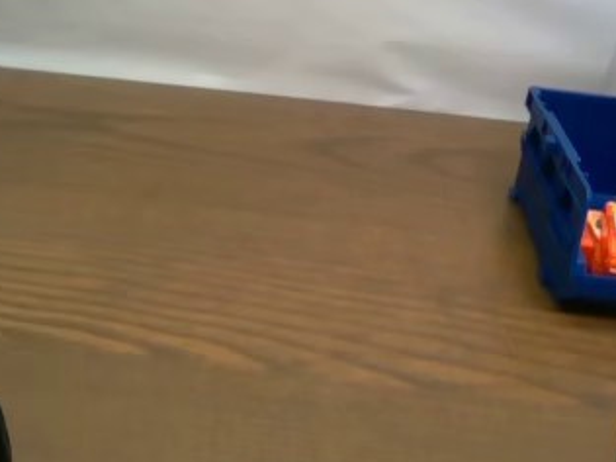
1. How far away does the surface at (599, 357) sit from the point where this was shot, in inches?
13.8 in
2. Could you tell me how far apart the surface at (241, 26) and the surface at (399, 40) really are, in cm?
14.4 cm
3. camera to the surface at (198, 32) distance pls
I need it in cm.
58.0 cm
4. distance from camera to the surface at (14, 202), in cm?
43.3 cm
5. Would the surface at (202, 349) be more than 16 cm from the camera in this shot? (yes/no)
Yes
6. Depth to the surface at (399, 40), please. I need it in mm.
560 mm
